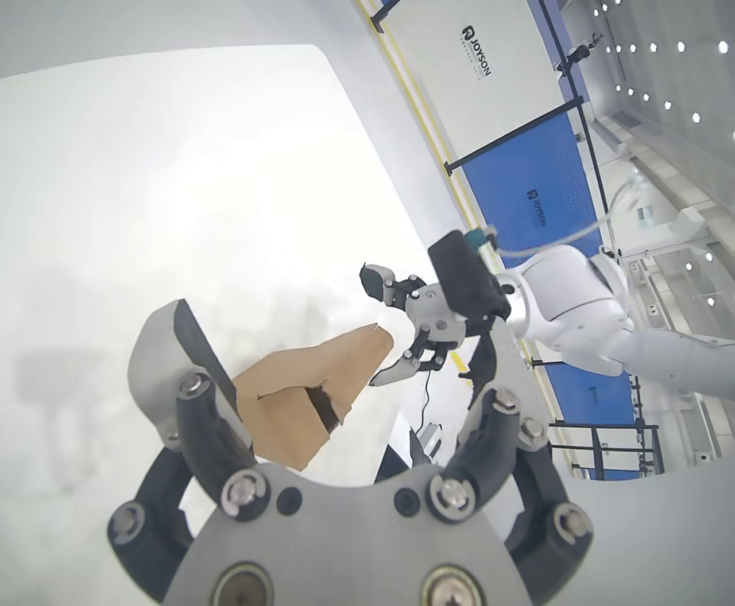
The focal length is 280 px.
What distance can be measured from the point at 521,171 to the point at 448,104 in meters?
0.90

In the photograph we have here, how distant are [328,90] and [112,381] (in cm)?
56.7

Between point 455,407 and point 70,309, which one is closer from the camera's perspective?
point 70,309

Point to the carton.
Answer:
(309,384)

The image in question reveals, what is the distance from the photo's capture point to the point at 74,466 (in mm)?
182

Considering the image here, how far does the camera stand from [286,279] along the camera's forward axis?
1.181 ft

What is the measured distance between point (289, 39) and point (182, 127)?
1.75m

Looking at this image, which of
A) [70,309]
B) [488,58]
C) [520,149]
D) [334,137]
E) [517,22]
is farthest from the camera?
[520,149]

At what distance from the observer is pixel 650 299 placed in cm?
395.8

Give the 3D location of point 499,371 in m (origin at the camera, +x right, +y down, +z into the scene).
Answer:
(0.051, 0.022, 0.093)

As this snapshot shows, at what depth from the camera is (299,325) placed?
0.36 m

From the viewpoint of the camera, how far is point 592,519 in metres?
0.32

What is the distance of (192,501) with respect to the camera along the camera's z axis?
23.4 centimetres

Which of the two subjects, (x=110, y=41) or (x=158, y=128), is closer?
(x=158, y=128)

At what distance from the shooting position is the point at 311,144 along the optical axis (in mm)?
440

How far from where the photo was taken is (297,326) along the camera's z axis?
0.36m

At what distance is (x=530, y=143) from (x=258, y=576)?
10.156ft

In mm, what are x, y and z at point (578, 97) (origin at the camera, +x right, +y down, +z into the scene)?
(1738, -1611, 1929)
